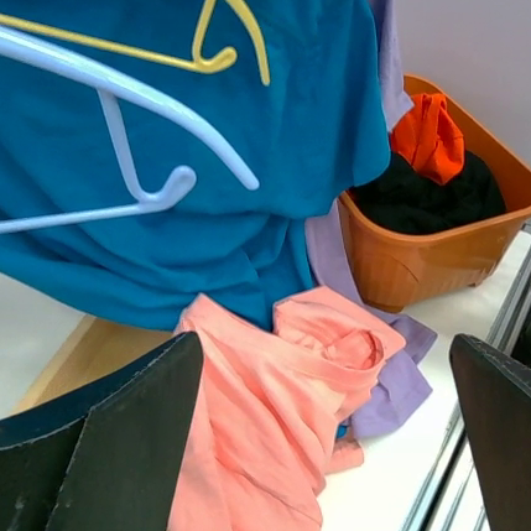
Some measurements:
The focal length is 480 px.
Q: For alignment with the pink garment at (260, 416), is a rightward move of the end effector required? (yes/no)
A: No.
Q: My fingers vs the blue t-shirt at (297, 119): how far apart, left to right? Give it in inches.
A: Left 1.3 inches.
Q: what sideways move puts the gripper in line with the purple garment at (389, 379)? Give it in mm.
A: Right 64 millimeters.
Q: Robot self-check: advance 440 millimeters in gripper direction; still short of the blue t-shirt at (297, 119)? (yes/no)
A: No.
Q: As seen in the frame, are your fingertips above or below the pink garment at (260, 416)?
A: Above.
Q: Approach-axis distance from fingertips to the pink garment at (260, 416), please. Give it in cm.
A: 10.6 centimeters.
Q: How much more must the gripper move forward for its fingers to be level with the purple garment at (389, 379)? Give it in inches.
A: 8.1 inches.
